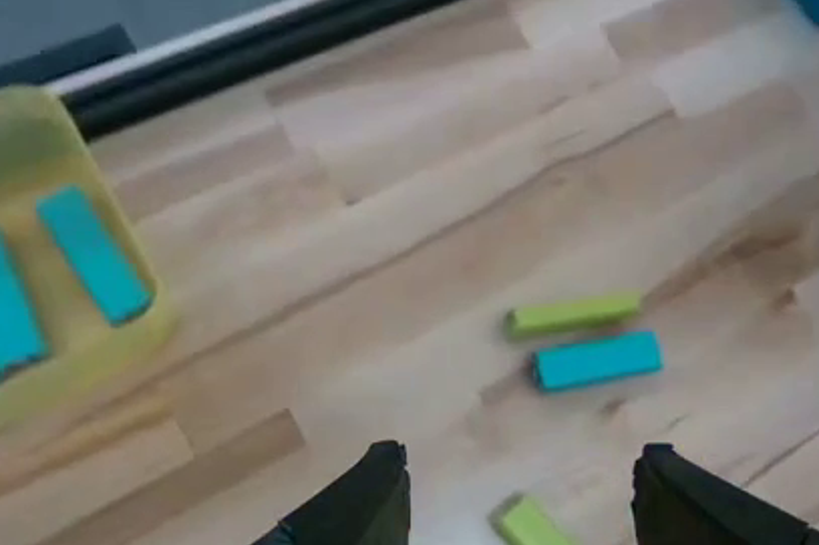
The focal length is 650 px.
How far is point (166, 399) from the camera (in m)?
0.342
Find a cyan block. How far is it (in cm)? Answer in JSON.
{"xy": [93, 254], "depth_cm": 33.3}
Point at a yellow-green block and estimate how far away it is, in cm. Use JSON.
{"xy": [542, 543], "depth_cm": 35.2}
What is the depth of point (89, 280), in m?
0.331
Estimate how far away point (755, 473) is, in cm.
39.8
